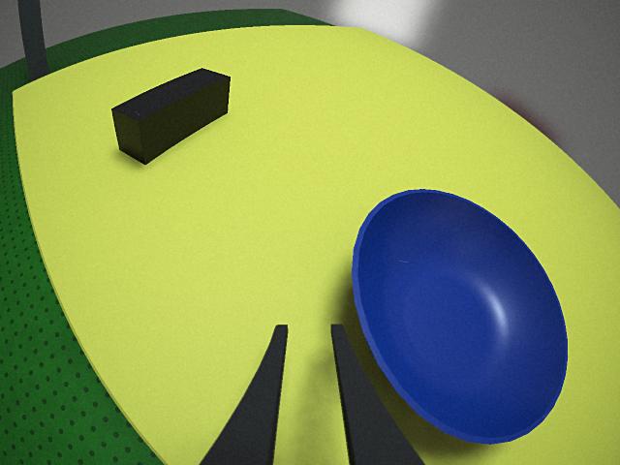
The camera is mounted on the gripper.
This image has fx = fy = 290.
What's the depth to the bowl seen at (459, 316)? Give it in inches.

I'd say 6.7 inches.

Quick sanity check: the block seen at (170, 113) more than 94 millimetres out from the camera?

yes

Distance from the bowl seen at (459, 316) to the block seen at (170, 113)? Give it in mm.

Somewhere around 251 millimetres.

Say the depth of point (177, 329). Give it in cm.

Somewhere near 13.1 centimetres.

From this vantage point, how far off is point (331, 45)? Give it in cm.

Approximately 53.0 centimetres.

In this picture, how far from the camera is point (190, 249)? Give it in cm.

Maybe 16.2 centimetres.

